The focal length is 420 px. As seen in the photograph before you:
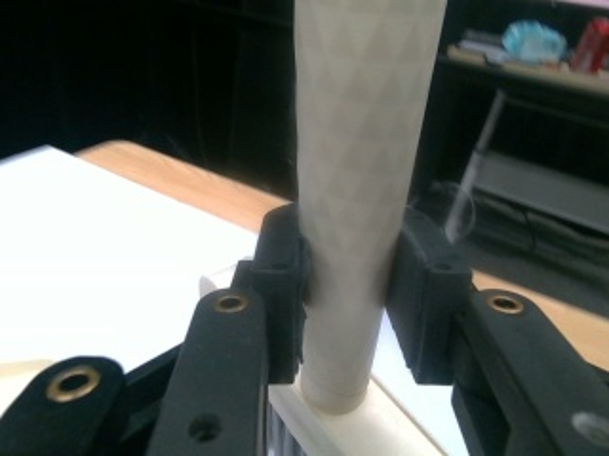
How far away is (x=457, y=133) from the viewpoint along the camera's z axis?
1527mm

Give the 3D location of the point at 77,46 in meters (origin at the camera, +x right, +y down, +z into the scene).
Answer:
(-0.628, -0.502, 1.141)

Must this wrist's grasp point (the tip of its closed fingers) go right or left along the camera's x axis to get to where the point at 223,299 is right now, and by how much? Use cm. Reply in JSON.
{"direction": "left", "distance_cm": 2.4}

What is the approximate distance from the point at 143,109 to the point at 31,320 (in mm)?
1250

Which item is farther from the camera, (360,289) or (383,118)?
(360,289)

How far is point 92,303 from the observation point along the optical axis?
11.70 inches

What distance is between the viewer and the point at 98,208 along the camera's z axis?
1.295 ft

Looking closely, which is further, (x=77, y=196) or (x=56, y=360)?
(x=77, y=196)

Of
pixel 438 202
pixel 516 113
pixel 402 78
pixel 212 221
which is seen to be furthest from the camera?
pixel 438 202

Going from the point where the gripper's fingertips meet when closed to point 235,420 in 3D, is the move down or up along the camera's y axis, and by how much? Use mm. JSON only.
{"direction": "down", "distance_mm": 17}

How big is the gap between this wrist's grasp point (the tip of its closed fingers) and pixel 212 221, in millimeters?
305

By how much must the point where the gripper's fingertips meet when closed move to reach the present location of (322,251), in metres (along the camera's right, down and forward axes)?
(-0.006, -0.001, -0.025)

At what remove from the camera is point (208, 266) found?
0.34m

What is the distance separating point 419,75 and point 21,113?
50.57 inches

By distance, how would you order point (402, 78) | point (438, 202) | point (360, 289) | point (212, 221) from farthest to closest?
point (438, 202) > point (212, 221) > point (360, 289) > point (402, 78)

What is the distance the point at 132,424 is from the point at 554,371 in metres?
0.06

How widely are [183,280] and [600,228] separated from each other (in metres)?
1.58

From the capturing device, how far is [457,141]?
153.8 centimetres

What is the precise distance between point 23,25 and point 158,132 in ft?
1.60

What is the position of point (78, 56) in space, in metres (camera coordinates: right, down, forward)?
(-0.629, -0.481, 1.154)

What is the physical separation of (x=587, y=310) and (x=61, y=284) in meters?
1.63

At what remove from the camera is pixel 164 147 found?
146.6 centimetres

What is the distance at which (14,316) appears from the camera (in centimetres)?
28.0

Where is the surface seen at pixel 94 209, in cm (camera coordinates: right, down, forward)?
(-19.9, -1.7, 39.2)

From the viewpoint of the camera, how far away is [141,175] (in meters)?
0.48

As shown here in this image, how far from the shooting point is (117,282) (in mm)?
318

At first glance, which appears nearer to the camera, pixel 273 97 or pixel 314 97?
pixel 314 97
